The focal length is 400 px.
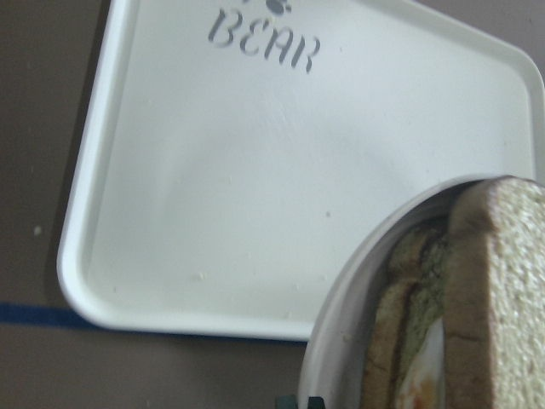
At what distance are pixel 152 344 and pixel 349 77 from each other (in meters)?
0.225

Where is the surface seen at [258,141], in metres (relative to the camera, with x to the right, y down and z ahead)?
(-0.009, -0.043, 0.260)

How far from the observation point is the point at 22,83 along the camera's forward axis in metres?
0.220

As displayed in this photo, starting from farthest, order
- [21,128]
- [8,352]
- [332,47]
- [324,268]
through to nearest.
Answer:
[332,47], [324,268], [21,128], [8,352]

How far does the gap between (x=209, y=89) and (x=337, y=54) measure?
105 mm

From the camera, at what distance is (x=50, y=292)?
20.3 cm

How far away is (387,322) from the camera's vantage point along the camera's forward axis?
16.7 cm

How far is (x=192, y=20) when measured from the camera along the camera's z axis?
0.261 metres

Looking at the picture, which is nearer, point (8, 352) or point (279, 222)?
point (8, 352)

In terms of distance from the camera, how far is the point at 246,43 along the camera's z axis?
10.68 inches

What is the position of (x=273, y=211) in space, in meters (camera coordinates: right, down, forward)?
(0.001, 0.003, 0.253)

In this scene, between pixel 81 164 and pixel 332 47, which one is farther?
pixel 332 47

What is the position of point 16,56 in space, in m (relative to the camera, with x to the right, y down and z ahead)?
(-0.145, -0.085, 0.222)

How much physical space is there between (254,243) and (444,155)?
17.4 centimetres

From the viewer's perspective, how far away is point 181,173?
0.238 meters

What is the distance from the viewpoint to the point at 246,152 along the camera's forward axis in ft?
0.837

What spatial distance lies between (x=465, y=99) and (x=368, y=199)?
0.141 metres

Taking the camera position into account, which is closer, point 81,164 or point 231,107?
point 81,164

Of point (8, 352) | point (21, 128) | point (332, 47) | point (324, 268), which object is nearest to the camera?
point (8, 352)

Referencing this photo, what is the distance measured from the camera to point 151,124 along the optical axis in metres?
0.238

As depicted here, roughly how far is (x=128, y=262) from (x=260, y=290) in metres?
0.078

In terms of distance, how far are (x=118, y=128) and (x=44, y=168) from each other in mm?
45

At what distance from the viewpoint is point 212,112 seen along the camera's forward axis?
25.3cm
